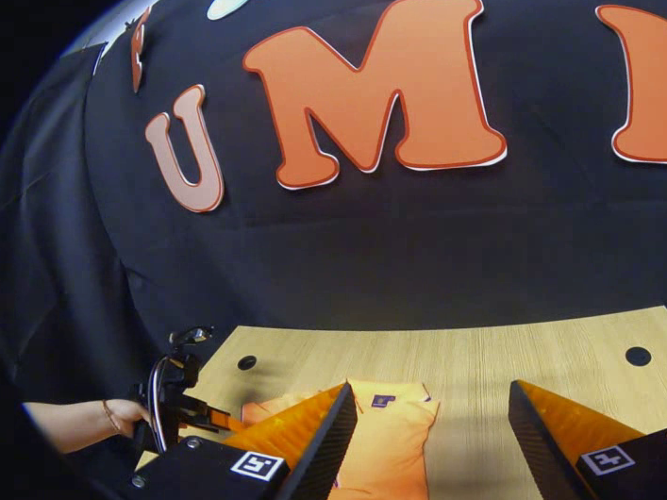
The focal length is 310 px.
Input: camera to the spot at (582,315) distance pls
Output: 442 mm
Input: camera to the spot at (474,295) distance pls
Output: 511 mm
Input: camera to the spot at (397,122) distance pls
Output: 377 mm
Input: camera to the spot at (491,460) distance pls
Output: 278 mm
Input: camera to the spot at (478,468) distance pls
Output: 276 mm
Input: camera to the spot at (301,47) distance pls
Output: 357 mm
